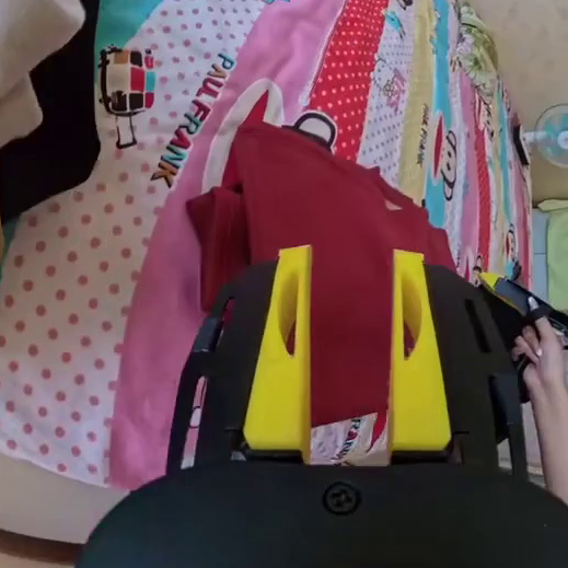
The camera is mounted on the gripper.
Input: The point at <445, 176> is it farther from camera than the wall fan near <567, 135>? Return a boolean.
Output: False
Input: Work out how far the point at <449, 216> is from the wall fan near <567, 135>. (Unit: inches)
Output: 45.8 inches
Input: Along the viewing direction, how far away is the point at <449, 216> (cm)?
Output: 62.2 centimeters
